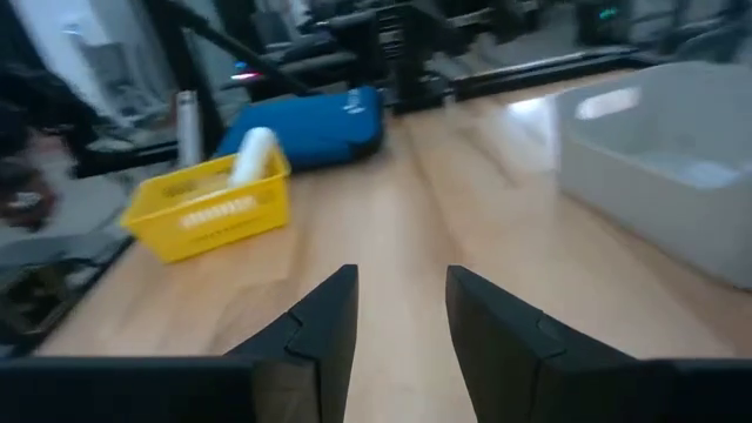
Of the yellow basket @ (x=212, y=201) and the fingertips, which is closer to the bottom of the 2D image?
the fingertips
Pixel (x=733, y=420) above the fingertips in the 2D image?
no
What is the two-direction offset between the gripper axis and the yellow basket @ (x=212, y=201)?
6.2 inches to the left and 2.2 inches down
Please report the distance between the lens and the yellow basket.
13.7 inches
